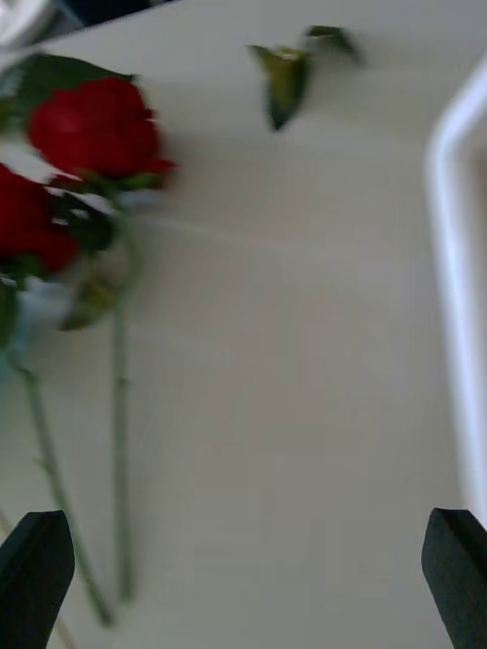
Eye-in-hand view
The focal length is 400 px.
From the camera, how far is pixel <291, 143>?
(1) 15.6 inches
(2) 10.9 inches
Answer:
2
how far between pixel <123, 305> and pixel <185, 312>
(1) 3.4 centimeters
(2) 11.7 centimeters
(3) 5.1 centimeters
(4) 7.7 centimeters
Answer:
3
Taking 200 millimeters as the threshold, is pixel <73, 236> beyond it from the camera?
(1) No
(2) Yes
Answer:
2
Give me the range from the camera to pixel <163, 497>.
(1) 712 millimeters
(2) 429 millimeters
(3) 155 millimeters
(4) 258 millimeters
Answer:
4
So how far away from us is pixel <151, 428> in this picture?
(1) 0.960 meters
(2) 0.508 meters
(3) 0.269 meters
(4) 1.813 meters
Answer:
3
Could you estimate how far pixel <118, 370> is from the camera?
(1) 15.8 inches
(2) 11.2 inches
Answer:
2
